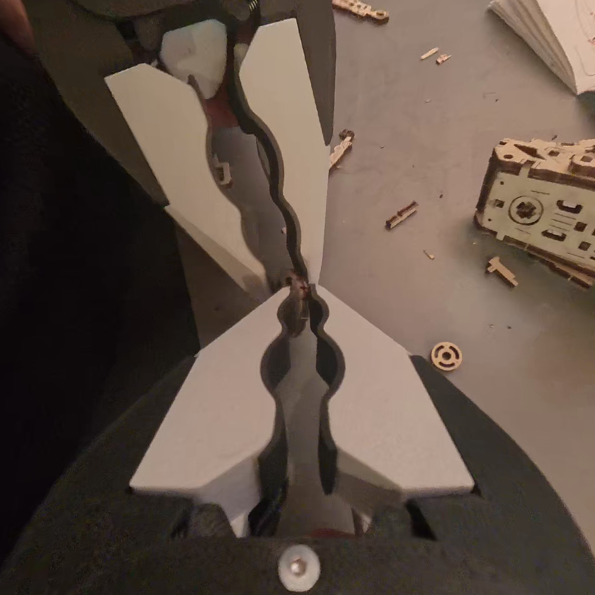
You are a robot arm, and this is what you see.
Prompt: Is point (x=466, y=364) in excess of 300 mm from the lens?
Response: no

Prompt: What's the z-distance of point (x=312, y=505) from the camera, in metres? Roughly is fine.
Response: about 0.14 m

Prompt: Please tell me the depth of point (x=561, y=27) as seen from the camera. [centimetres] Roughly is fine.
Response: about 20 cm

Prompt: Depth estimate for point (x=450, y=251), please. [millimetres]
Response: about 178 mm

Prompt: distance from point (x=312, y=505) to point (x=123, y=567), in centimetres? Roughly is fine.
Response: about 11 cm

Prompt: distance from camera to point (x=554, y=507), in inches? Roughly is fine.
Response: about 2 in

